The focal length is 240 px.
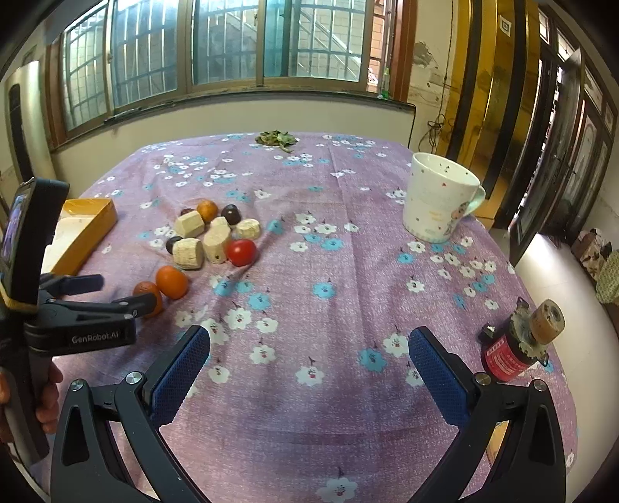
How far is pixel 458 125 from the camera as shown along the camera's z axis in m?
1.03

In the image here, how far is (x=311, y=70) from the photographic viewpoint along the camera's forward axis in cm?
111.0

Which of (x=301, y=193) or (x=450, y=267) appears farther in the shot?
(x=301, y=193)

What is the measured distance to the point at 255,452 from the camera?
12.0 centimetres

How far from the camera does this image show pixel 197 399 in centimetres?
14.5

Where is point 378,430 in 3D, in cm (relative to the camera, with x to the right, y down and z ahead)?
(5.1, 12.5, 13.3)

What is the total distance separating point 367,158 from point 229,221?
387 millimetres

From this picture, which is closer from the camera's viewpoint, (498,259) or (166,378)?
(166,378)

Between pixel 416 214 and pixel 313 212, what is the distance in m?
0.14

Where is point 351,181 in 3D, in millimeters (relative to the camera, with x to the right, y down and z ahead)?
(81, -142, 421)

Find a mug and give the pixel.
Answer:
[437, 197]

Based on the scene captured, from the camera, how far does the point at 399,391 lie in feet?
0.52

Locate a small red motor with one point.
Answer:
(515, 348)

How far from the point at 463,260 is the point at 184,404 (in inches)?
14.00

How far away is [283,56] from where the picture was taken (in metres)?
1.00

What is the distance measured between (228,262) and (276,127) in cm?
119.1

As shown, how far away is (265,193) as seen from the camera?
0.37m

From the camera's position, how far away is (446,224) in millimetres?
274

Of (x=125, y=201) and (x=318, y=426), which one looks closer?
(x=318, y=426)
